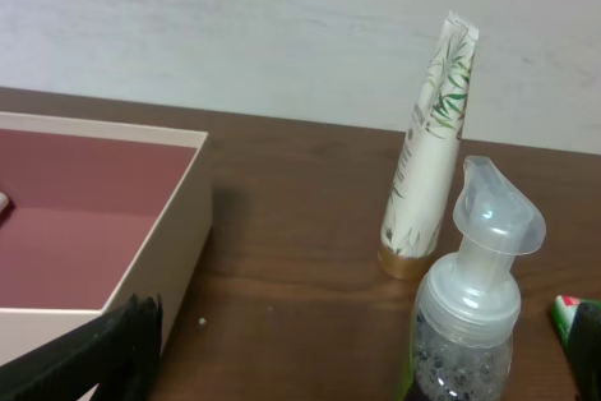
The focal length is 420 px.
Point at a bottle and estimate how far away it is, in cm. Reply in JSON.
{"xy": [467, 298], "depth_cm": 16.6}
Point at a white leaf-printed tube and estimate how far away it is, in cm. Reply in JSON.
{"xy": [422, 179], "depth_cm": 30.3}
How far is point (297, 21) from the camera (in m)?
0.54
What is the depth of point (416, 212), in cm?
31.9
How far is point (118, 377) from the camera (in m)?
0.08
